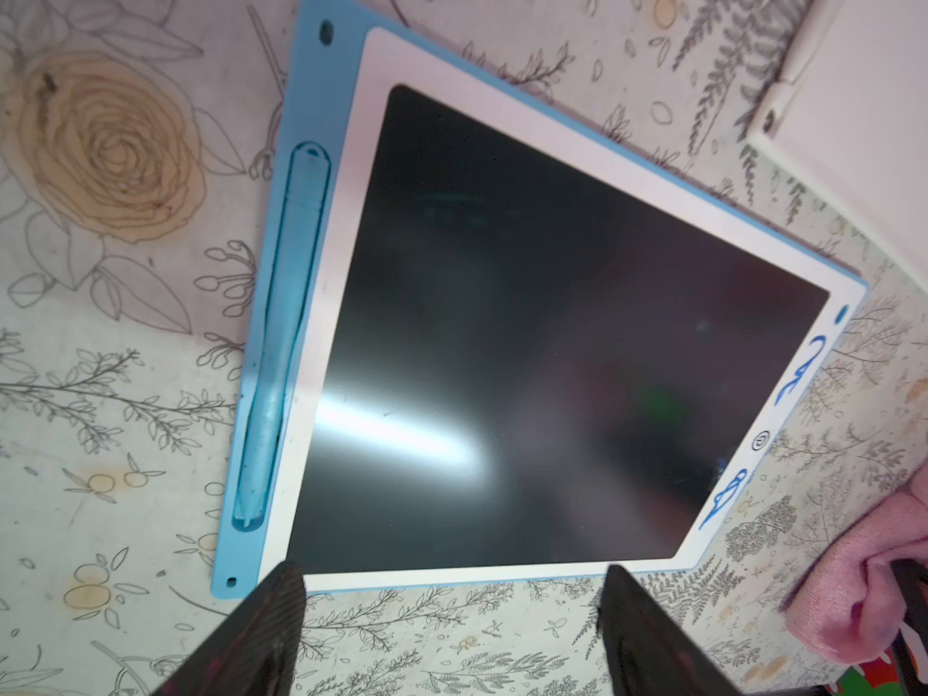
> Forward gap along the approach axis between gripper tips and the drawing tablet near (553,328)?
The remaining forward travel before the fingers are even with the drawing tablet near (553,328) is 8.2 cm.
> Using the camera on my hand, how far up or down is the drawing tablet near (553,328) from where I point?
On the wrist cam picture, the drawing tablet near (553,328) is away from where the fingers aim, vertically, by 2.3 cm up.
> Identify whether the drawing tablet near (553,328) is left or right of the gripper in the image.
Relative to the gripper, the drawing tablet near (553,328) is on the right.
